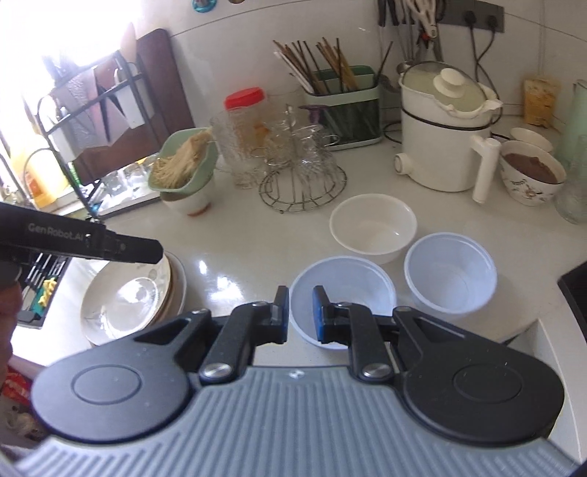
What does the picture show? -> A black gripper is held over a light kitchen counter with bowls, plates, glass mugs and a white electric pot.
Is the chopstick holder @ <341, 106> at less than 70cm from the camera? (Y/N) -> Y
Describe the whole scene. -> A pale kitchen counter stands against a tiled wall, with three empty plastic bowls in the middle and stacked plates at the left. Behind them are glass mugs on a wire rack, a green holder full of chopsticks and a white electric pot. A black gripper fills the bottom of the view, and another black device labelled GenRobot.AI reaches in from the left.
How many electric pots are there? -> One.
